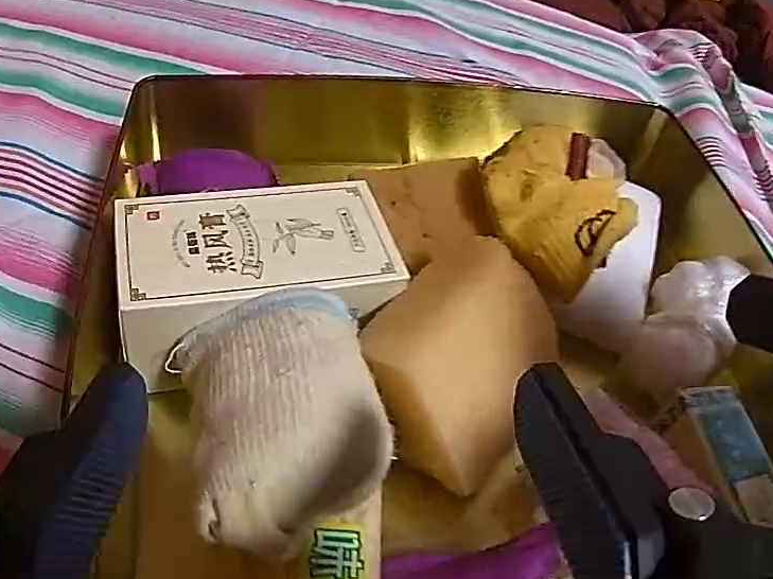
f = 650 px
- To grasp the cream knitted sock, what opening width is needed? (in centimetres) A rough figure will do.
- About 5 cm.
- What distance is there between the box located at x=187, y=255 and the cream knitted sock located at x=293, y=432? (in centimetres) A rough figure will do.
- About 8 cm.
- Estimate depth: the box located at x=187, y=255. (in centimetres) A rough figure will do.
- About 20 cm.
